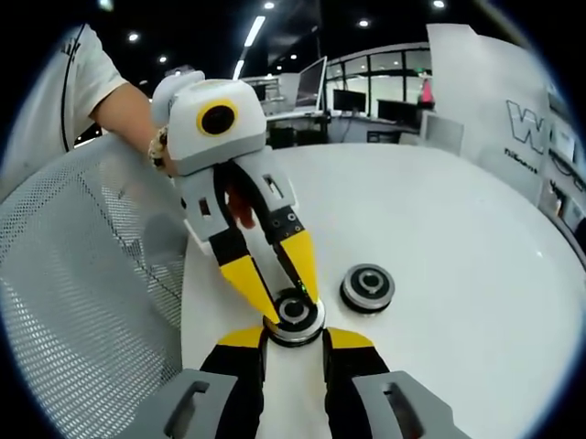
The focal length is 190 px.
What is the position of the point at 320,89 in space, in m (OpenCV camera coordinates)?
(0.091, -0.512, 0.543)

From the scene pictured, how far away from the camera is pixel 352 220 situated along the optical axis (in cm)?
23.4

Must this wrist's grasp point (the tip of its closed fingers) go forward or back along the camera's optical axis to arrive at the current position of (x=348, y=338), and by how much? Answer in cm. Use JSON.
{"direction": "back", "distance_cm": 3.8}

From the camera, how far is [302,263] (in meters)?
0.124

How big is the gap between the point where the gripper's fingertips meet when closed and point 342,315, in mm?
33

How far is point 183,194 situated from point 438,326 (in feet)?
0.739

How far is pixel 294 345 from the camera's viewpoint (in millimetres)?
112

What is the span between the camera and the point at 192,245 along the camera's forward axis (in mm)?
207

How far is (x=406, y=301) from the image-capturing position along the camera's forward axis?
5.42 inches

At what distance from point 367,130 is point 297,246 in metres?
2.088

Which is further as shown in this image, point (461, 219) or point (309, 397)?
point (461, 219)

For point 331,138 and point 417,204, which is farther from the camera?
point 331,138

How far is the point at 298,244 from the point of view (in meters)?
0.127

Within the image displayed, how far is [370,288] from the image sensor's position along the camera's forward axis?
0.130 metres

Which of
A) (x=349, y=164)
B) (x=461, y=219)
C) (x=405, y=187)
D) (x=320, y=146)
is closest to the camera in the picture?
(x=461, y=219)

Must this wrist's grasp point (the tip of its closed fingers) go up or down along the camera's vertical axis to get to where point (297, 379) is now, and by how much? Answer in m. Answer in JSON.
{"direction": "down", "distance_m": 0.031}

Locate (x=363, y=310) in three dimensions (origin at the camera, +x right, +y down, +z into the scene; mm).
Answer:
(49, 56, 127)

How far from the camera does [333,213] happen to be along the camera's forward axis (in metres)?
0.249

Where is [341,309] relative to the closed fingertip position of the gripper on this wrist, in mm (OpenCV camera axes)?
(31, -3, 14)

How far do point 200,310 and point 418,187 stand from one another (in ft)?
1.335

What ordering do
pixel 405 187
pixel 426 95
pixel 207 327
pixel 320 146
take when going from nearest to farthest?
pixel 207 327 → pixel 405 187 → pixel 320 146 → pixel 426 95

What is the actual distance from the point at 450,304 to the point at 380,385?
13.9cm

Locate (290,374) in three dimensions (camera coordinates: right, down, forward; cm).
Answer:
(-0.3, 9.1, 10.0)

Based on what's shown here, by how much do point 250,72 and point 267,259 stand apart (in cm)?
562.6

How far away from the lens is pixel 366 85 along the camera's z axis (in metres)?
2.894

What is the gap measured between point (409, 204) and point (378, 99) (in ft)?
11.543

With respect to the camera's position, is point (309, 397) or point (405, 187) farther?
point (405, 187)
